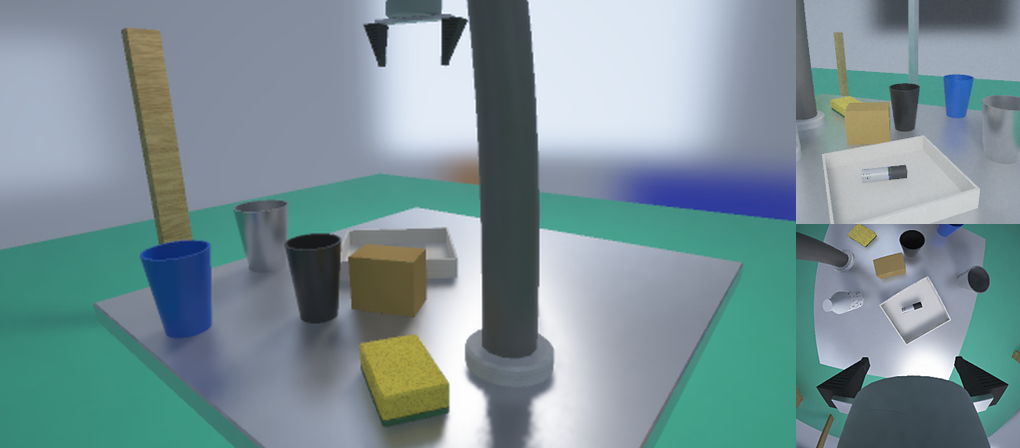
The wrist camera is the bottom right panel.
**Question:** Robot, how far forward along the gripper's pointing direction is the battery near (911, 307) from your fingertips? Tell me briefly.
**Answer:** Something like 11.5 inches.

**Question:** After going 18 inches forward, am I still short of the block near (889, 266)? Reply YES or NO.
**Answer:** NO.

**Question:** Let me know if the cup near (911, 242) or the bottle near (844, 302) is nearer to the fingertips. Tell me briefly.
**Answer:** The bottle sits closer.

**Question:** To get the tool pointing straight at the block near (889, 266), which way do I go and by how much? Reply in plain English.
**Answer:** Needs 2.5 inches left and 6.1 inches up to point at the block near (889, 266).

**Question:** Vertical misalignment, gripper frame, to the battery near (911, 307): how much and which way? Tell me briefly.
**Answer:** Estimate: 0.7 inches up.

